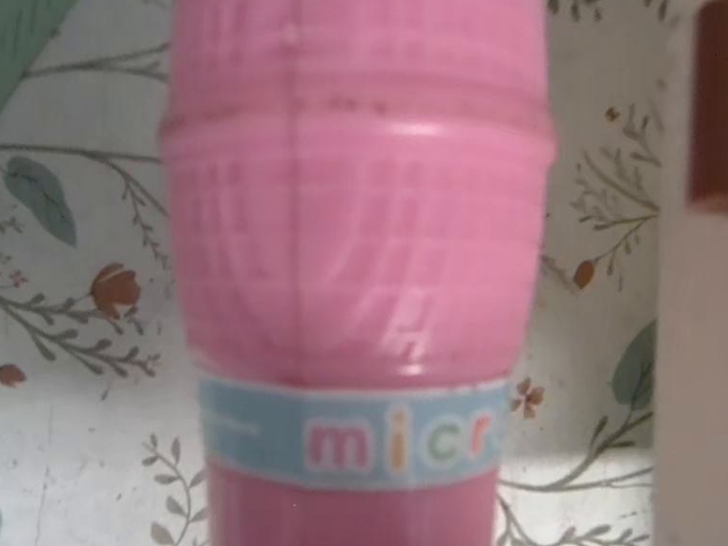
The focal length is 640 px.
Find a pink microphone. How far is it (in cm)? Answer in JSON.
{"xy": [355, 133], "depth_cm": 5.7}
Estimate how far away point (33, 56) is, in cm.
15.3
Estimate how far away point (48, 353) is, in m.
0.15
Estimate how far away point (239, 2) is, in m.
0.06
